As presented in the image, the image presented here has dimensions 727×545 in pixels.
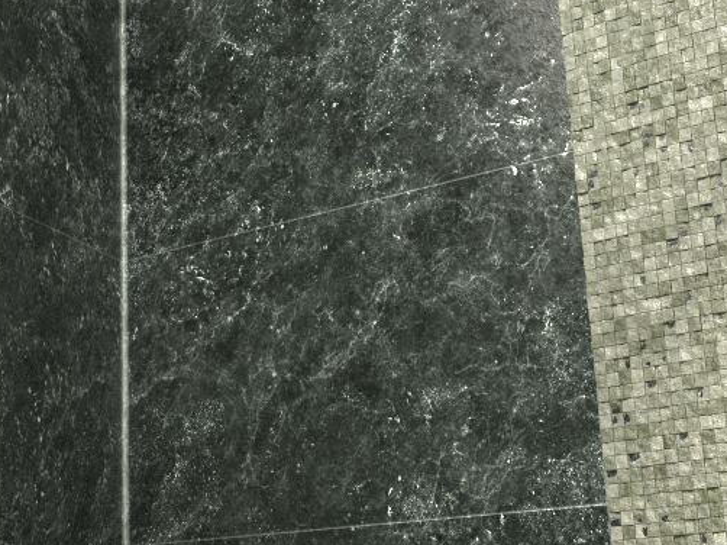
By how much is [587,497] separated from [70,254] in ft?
3.47

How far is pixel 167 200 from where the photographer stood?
8.39 feet

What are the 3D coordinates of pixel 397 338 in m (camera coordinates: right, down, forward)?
(0.06, 0.11, 2.15)

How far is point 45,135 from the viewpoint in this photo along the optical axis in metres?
2.33

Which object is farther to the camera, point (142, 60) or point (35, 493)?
point (142, 60)

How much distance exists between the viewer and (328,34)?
234 cm

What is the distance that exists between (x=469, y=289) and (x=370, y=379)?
0.25 m

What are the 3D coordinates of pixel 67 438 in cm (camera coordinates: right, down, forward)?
(-50, 29, 231)

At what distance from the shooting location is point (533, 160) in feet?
6.64

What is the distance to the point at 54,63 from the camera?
2.39 meters

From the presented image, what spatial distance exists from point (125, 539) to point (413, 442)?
0.70 m

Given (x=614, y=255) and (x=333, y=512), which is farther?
(x=333, y=512)

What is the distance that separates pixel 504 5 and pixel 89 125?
872 mm

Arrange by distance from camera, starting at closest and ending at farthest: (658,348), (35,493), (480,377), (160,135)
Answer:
(658,348) → (480,377) → (35,493) → (160,135)

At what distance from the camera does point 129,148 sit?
265 cm

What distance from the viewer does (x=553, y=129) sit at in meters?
2.00

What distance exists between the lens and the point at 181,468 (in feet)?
7.99

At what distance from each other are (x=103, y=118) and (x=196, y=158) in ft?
0.69

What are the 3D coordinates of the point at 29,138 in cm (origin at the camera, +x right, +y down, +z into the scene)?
(-56, -23, 227)

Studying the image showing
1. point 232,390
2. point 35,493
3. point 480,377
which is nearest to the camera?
point 480,377

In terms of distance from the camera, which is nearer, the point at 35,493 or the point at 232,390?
the point at 35,493

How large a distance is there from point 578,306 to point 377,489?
0.48m

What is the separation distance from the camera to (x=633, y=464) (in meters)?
1.84
